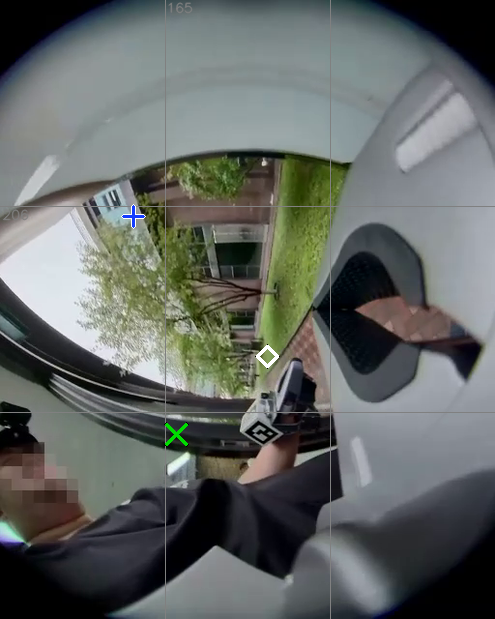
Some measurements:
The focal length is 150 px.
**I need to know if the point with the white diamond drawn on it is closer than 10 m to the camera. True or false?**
True.

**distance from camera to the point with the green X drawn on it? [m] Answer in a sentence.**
The distance from the camera to the point with the green X drawn on it comes out to 0.42 m.

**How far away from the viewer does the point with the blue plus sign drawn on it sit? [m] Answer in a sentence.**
The camera depth at the point with the blue plus sign drawn on it is 4.66 m.

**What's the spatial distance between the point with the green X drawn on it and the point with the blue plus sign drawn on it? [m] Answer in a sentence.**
The point with the blue plus sign drawn on it lies at a distance from the point with the green X drawn on it of about 7.52 m.

